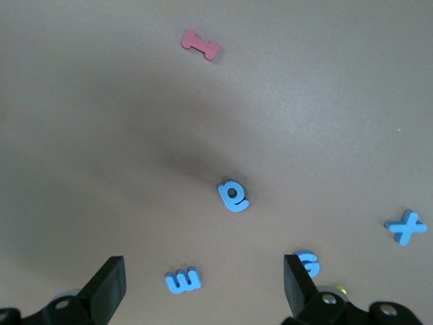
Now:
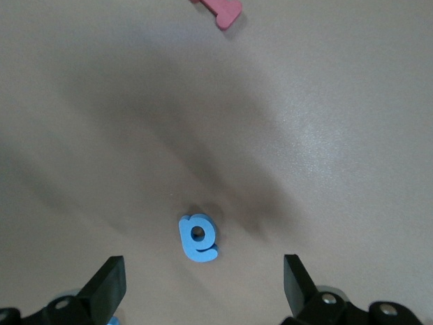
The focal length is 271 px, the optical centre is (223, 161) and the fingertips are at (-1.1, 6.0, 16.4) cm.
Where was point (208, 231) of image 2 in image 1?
[238, 189]
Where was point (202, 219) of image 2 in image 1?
[232, 183]
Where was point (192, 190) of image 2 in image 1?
[220, 166]
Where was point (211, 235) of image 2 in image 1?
[241, 192]
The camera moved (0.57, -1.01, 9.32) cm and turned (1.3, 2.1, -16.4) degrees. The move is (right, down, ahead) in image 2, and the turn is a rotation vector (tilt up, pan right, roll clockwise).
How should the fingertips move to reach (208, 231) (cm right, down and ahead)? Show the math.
Match in image 1: (238, 189)
Lens distortion: small
With the camera's turn undone = (238, 189) rotated by (-1.3, -2.1, 16.4) degrees = (219, 197)
Parallax in y = 197 - 231 = -34 px
Pixels from centre = 197 - 161 = 36 px
Depth = (focal length · move down - pixels from centre · move ahead) / parallax = (271 · (-1.01) - 36 · 9.32) / (-34) = (-273.71 - 335.52) / (-34) = -609.23 / (-34) = 17.9 cm
Right of the camera = (x - centre x) · depth / focal length = (208 - 223) · 17.9 / 271 = -1.0 cm
Down from the camera = (y - centre y) · depth / focal length = (231 - 161) · 17.9 / 271 = 4.6 cm
From the fingertips = (right, down, depth) - fingertips = (-1.0, 4.6, 17.9) - (-1.1, 6.0, 16.4) = (0.1, -1.4, 1.5) cm
Between the fingers? no
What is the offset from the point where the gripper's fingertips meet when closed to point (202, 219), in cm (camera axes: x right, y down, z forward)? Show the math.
Match in image 1: (232, 183)
Lens distortion: small
With the camera's turn undone = (232, 183) rotated by (-1.3, -2.1, 16.4) degrees = (215, 189)
Parallax in y = 189 - 219 = -30 px
Pixels from centre = 189 - 161 = 28 px
Depth = (focal length · move down - pixels from centre · move ahead) / parallax = (271 · (-1.01) - 28 · 9.32) / (-30) = (-273.71 - 260.96) / (-30) = -534.67 / (-30) = 17.8 cm
Right of the camera = (x - centre x) · depth / focal length = (202 - 223) · 17.8 / 271 = -1.4 cm
Down from the camera = (y - centre y) · depth / focal length = (219 - 161) · 17.8 / 271 = 3.8 cm
From the fingertips = (right, down, depth) - fingertips = (-1.4, 3.8, 17.8) - (-1.1, 6.0, 16.4) = (-0.3, -2.2, 1.4) cm
Between the fingers? no
